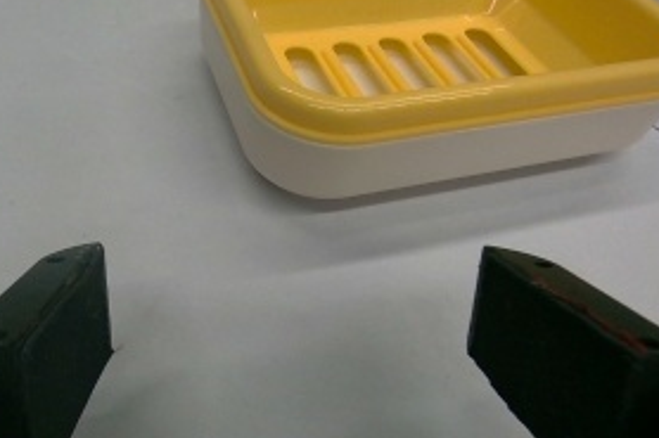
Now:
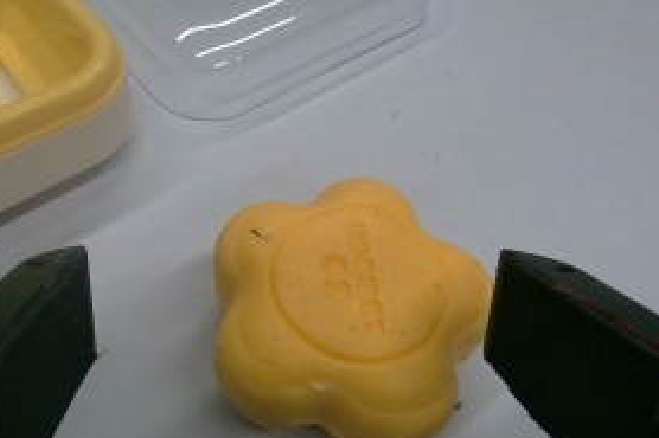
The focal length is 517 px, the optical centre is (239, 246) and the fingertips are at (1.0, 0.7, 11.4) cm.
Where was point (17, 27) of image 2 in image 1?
[517, 14]
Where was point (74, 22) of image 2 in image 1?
[648, 17]
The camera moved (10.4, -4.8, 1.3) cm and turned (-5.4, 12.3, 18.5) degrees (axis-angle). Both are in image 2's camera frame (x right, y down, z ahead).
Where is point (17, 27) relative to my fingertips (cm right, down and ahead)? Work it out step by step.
Match in image 1: (517, 14)
Lens distortion: small
Corrected for the turn = (517, 14) rotated by (5.4, -12.3, -18.5) degrees = (308, -86)
Disparity in x = 308 - 17 = 291 px
Pixels from centre = 308 - 239 = 69 px
Depth = (focal length * move right - pixels from centre * move ahead) / disparity = (517 * 10.4 - 69 * 1.3) / 291 = (5376.8 - 89.7) / 291 = 5287.1 / 291 = 18.2 cm
Right of the camera = (x - centre x) * depth / focal length = (17 - 239) * 18.2 / 517 = -7.8 cm
Down from the camera = (y - centre y) * depth / focal length = (27 - 246) * 18.2 / 517 = -7.7 cm
Offset = (right, down, depth) - fingertips = (-7.8, -7.7, 18.2) - (1.0, 0.7, 11.4) = (-8.8, -8.4, 6.8) cm
If I closed now, would that point be between the fingertips? no
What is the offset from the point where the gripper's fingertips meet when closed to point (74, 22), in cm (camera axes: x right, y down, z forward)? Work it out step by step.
Match in image 1: (648, 17)
Lens distortion: small
Corrected for the turn = (648, 17) rotated by (5.4, -12.3, -18.5) degrees = (419, -108)
Disparity in x = 419 - 74 = 345 px
Pixels from centre = 419 - 239 = 180 px
Depth = (focal length * move right - pixels from centre * move ahead) / disparity = (517 * 10.4 - 180 * 1.3) / 345 = (5376.8 - 234) / 345 = 5142.8 / 345 = 14.9 cm
Right of the camera = (x - centre x) * depth / focal length = (74 - 239) * 14.9 / 517 = -4.8 cm
Down from the camera = (y - centre y) * depth / focal length = (22 - 246) * 14.9 / 517 = -6.5 cm
Offset = (right, down, depth) - fingertips = (-4.8, -6.5, 14.9) - (1.0, 0.7, 11.4) = (-5.8, -7.2, 3.5) cm
If I closed now, would that point be between the fingertips? no
